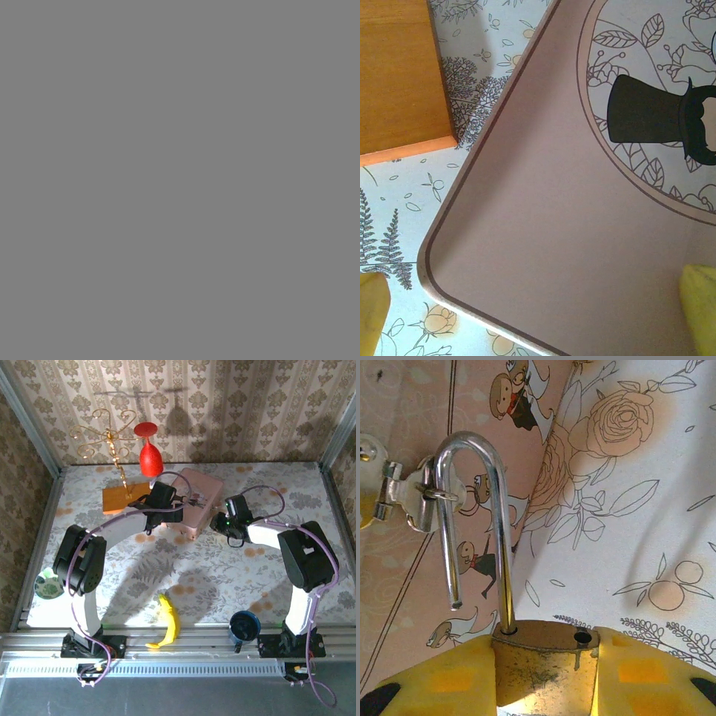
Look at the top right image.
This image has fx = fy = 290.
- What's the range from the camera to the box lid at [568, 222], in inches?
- approximately 3.9 in
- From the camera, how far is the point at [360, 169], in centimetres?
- approximately 18.3 cm
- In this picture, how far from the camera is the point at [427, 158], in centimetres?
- approximately 18.7 cm
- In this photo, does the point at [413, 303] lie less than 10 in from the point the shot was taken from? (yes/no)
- yes
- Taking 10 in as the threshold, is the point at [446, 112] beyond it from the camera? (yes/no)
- no
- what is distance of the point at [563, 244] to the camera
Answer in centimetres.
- approximately 9.7 cm
